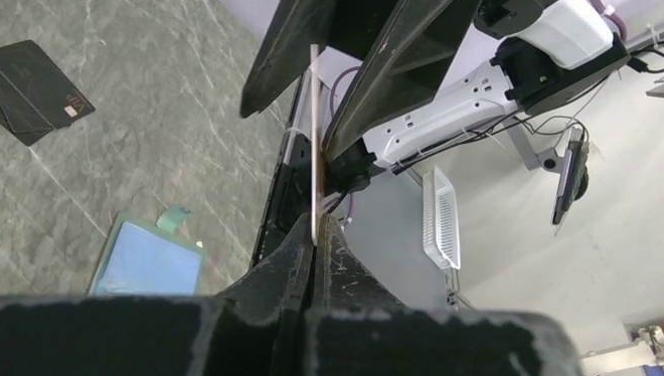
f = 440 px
Question: If I'm looking through this camera, how far away is the spot at (488, 164)? Tell me briefly.
Answer: Around 126.3 centimetres.

Question: what is distance of the spot at (479, 250) to the camera
Answer in a sentence.
Answer: The spot at (479, 250) sits about 161.6 centimetres away.

Question: Let me know the depth of the spot at (140, 110). Tell me briefly.
Answer: About 51.1 centimetres from the camera.

Question: Estimate how far from the lens the spot at (513, 95) is. Tell me briefly.
Answer: Roughly 50.6 centimetres from the viewpoint.

Question: Please report the distance between the lens and the spot at (76, 162). Answer in a sentence.
Answer: That's 42.8 centimetres.

